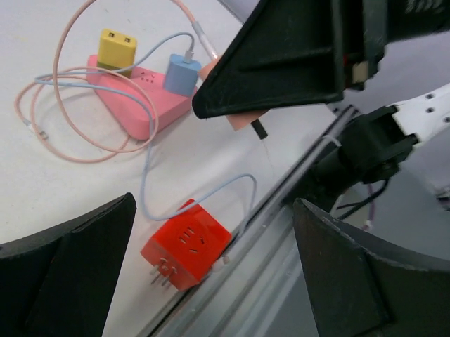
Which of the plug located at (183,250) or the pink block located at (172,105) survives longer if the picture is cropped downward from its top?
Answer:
the plug
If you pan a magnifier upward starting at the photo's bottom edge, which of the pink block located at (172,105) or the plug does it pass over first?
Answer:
the plug
